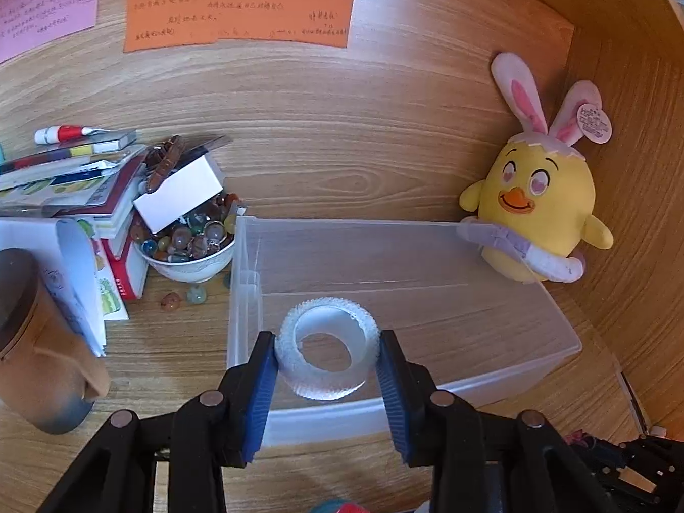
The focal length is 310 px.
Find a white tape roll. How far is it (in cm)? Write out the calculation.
Pixel: (334, 317)
Endpoints: (326, 297), (326, 400)
Size in the image = 400 − 297 = 103 px
Real size ≈ 4.0 cm
Distance from the camera = focal length × real size / size in the image = 310 × 4.0 / 103 = 12.0 cm
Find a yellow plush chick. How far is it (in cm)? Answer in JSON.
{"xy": [536, 189], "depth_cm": 26.7}
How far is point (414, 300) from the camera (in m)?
0.30
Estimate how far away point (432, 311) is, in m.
0.29
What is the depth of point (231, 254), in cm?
26.1
